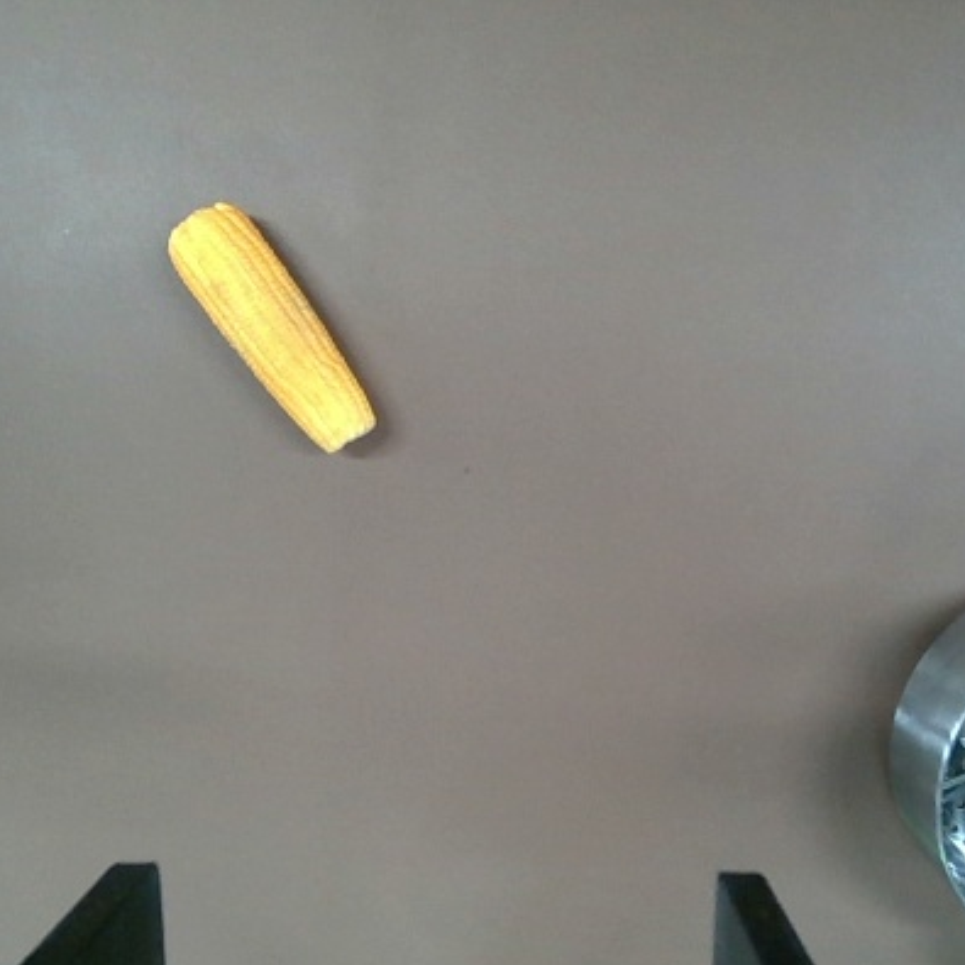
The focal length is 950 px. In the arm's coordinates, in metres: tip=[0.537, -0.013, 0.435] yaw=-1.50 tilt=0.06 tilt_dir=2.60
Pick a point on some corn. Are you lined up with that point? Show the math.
Corn: at (240, 282)
Where the gripper would land: (511, 526)
Offset right in the image ~ -0.148 m
Offset up in the image ~ 0.146 m
Image right, in the arm's axes = (cos(yaw), sin(yaw)) = (cos(-1.50), sin(-1.50)) = (0.071, -0.997)
Image up, in the arm's axes = (-sin(yaw), cos(yaw)) = (0.997, 0.071)
Move = offset right * image right + offset up * image up = -0.148 * (0.071, -0.997) + 0.146 * (0.997, 0.071) = (0.135, 0.158) m
New position = tip + move = (0.537, -0.013) + (0.135, 0.158) = (0.672, 0.145) m
Distance to move = sqrt(0.135**2 + 0.158**2) = 0.208 m
Lined up (within 0.02 m)? 0.208 >= 0.02, so no
